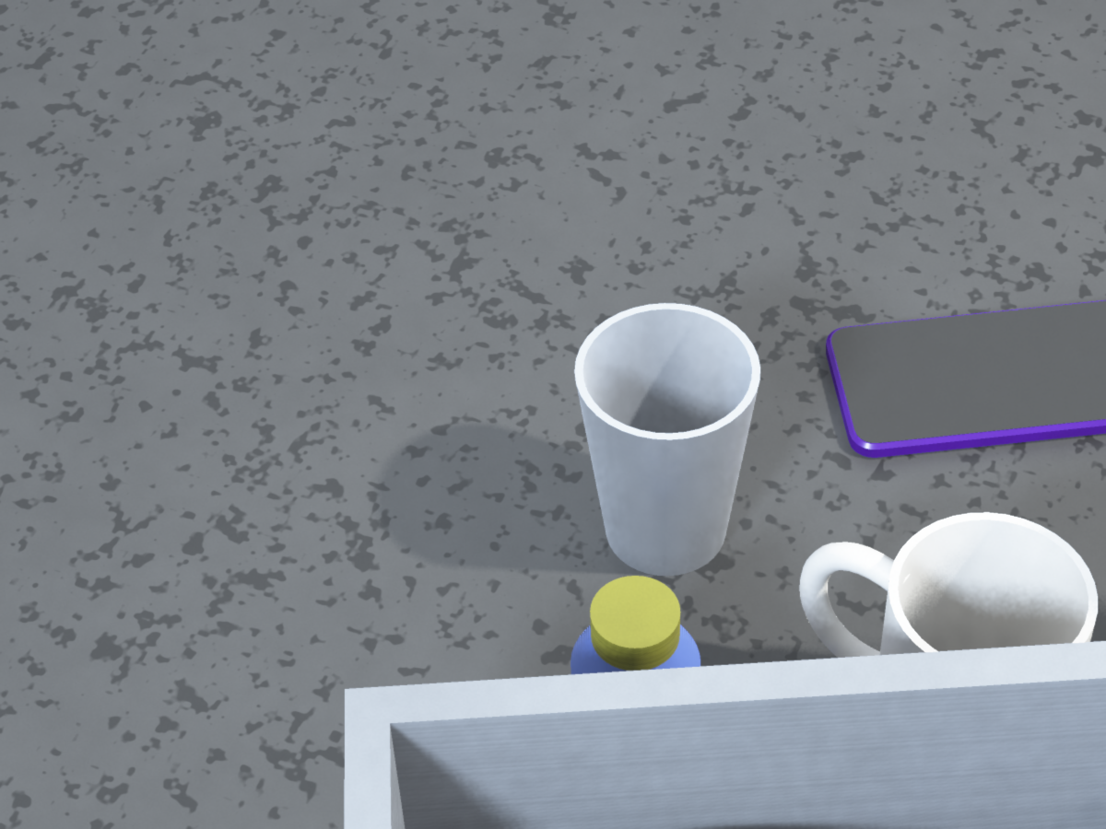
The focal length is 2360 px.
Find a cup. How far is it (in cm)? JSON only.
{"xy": [666, 391], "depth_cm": 90.7}
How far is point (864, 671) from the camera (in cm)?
73.4
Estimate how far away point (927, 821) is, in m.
0.787
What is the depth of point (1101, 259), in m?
1.019
